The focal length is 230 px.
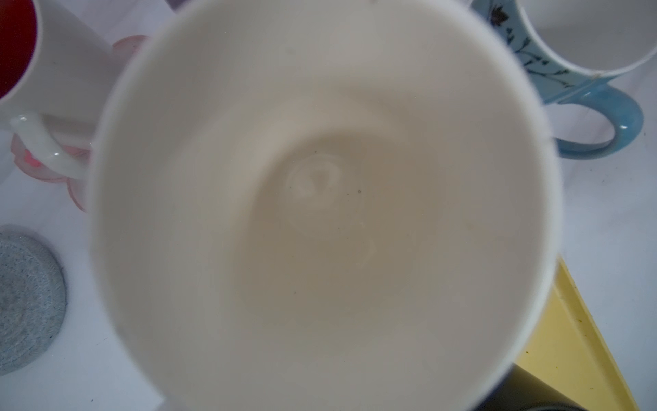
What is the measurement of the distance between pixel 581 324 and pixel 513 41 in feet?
0.80

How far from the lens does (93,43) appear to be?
0.513 ft

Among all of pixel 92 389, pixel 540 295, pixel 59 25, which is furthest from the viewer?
pixel 92 389

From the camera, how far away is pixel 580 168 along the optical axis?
218 mm

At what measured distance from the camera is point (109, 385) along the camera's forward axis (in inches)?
7.71

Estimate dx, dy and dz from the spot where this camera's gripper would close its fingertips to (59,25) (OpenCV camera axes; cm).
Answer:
(-15.3, -14.5, 3.8)

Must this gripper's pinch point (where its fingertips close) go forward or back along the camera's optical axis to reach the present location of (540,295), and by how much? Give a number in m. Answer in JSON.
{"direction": "back", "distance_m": 0.043}

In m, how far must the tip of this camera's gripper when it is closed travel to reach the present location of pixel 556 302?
0.24

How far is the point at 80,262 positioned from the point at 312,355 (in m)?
0.24

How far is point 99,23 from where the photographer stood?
208mm

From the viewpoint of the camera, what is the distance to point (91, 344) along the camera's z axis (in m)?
0.20

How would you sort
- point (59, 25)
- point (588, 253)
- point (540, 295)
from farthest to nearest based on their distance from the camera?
point (588, 253)
point (59, 25)
point (540, 295)

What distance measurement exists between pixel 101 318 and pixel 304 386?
236mm

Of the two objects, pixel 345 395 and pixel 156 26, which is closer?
pixel 345 395

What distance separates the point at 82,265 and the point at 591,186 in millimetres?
467

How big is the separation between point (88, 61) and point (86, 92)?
0.72 inches

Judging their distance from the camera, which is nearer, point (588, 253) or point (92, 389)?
point (92, 389)

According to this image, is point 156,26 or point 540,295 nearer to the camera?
point 540,295

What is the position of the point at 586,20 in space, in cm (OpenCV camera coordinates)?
(14.9, -9.5, 13.1)

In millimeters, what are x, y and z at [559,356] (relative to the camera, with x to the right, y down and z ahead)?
(211, 132, 208)

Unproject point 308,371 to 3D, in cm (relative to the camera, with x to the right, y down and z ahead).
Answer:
(-0.5, 4.6, 6.7)

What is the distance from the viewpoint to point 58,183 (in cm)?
20.1

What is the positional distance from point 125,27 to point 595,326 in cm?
48.5

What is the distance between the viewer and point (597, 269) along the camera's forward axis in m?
0.21

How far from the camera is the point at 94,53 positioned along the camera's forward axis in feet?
0.51

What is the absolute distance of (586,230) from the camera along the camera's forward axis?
0.22 metres

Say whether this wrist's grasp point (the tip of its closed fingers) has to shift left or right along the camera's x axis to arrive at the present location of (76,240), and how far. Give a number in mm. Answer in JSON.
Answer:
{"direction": "left", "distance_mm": 215}
